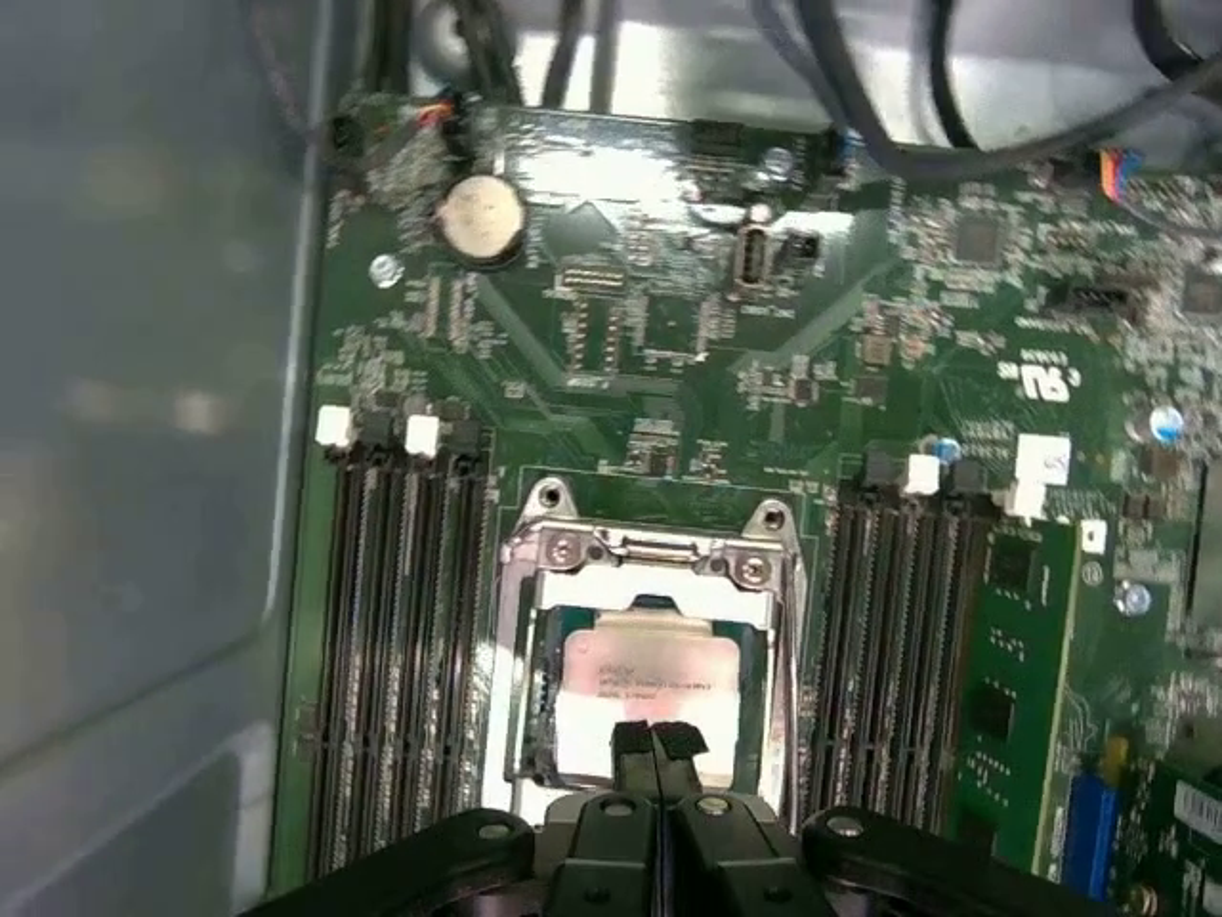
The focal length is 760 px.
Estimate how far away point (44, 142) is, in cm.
10.2
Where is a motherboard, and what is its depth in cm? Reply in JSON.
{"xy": [739, 434], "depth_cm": 18.9}
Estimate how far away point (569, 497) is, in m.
0.19
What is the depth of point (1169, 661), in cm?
19.0
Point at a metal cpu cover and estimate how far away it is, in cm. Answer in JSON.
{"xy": [652, 660], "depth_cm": 18.3}
